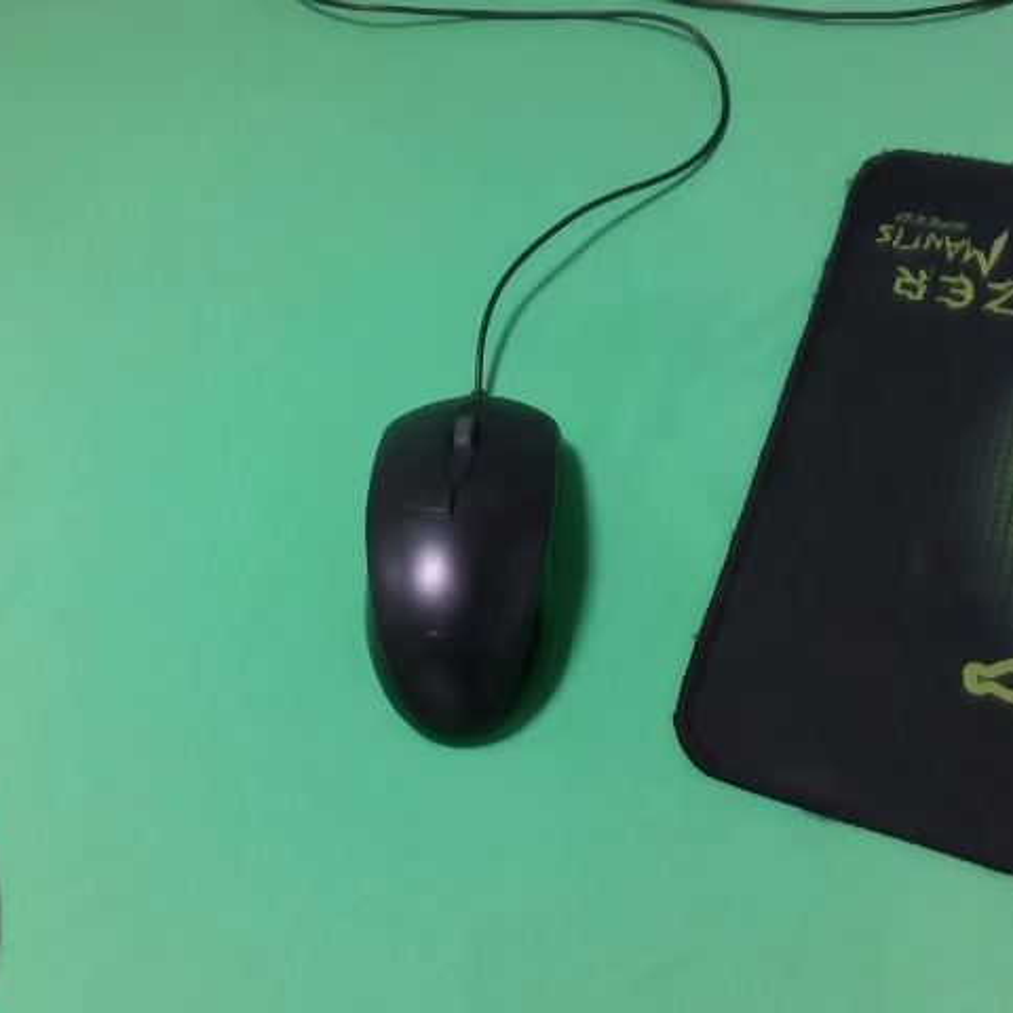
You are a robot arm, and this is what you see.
Check the length of the black mouse at (461, 515). Use centimetres.
It measures roughly 10.6 cm.

will need to grip the black mouse at (461, 515), how wide is it
Use centimetres.
The black mouse at (461, 515): about 5.2 cm.

